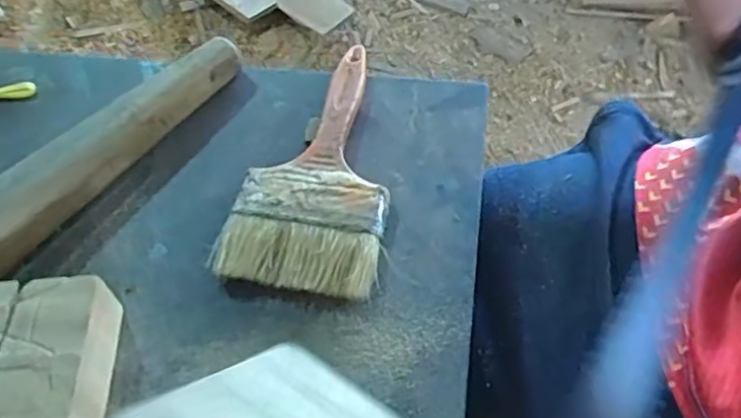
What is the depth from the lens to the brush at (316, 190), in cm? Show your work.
Edges: (356, 44), (356, 299)
Real size across the line of sight ≈ 15.7 cm
Size in pixels = 299 − 44 = 255 px
Focal length ≈ 620 px
Distance from the camera = focal length × real size / size in pixels = 620 × 15.7 / 255 = 38.2 cm
